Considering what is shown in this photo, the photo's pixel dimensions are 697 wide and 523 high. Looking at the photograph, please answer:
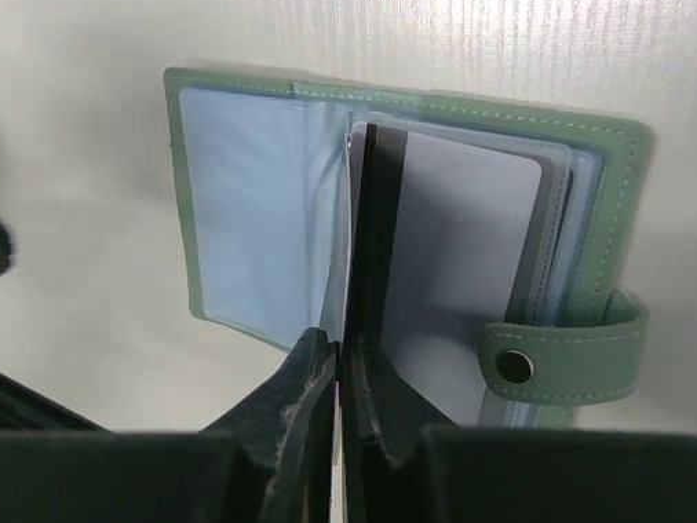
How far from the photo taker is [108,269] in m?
0.277

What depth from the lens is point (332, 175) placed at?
0.178 m

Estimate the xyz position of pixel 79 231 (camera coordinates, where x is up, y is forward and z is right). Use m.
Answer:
(0.015, 0.281, -0.141)

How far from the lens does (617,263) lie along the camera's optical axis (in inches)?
5.47

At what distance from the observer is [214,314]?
0.785 ft

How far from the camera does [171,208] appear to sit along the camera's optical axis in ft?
0.764

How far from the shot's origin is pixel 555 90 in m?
0.135

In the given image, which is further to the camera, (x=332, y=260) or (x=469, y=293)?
(x=332, y=260)

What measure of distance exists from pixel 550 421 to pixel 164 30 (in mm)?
192

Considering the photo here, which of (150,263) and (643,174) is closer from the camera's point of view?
(643,174)

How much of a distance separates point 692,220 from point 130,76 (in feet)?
0.674

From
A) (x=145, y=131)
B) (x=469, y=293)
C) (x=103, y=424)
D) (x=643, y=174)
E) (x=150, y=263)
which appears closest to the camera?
(x=643, y=174)

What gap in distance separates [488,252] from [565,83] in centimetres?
4.8

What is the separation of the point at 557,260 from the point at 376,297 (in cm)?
6.0

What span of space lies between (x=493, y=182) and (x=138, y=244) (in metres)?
0.177

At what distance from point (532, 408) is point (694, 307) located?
53 millimetres

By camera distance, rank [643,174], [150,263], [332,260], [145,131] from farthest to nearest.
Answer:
1. [150,263]
2. [145,131]
3. [332,260]
4. [643,174]

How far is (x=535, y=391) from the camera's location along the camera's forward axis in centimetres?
14.0

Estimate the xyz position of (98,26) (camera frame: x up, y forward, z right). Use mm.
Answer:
(97, 223, -103)

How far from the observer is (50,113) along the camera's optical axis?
0.262 metres

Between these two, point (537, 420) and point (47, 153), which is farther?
point (47, 153)

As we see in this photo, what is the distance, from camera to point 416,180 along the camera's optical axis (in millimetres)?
158

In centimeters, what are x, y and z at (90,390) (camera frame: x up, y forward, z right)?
(-8.1, 33.4, -16.1)
